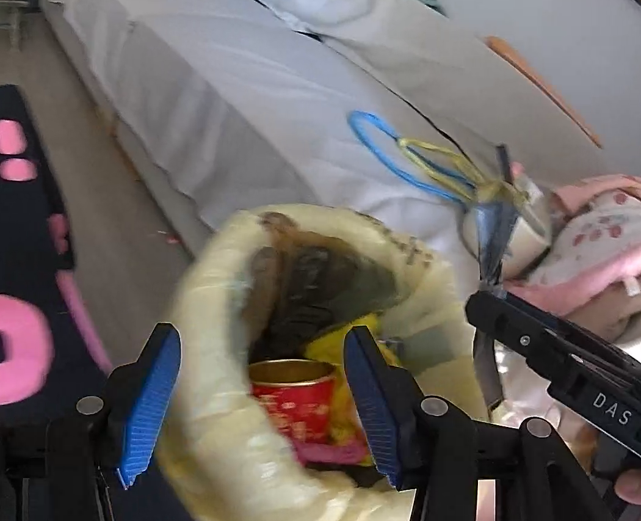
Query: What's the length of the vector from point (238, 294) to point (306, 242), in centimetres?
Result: 8.1cm
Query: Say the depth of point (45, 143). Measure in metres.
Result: 0.811m
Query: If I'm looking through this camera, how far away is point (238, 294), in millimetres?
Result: 200mm
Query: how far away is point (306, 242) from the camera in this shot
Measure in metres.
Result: 0.267m
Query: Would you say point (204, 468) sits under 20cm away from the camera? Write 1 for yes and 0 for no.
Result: 1
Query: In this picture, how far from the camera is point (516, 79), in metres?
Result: 0.853m
